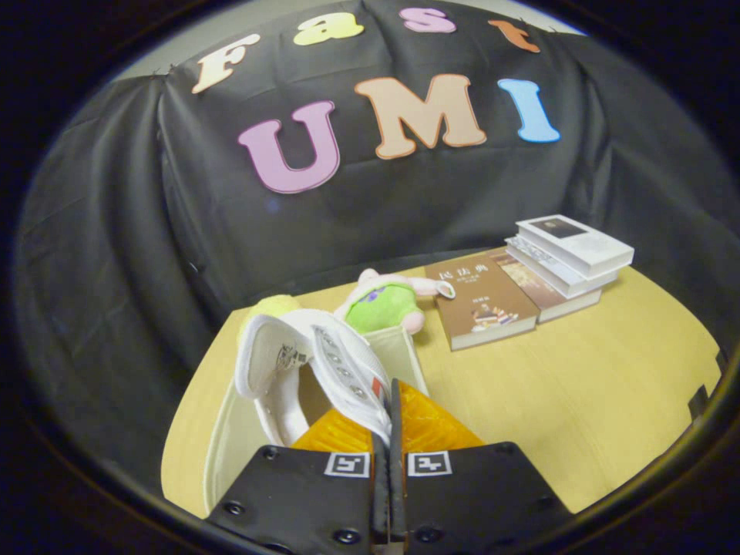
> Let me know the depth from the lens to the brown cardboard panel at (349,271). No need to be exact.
Not in this picture
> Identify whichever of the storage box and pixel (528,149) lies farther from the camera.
Pixel (528,149)
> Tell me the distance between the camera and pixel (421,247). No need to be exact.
84 cm
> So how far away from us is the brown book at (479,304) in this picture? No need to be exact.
44 cm
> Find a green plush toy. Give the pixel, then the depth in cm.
(383,304), 41 cm
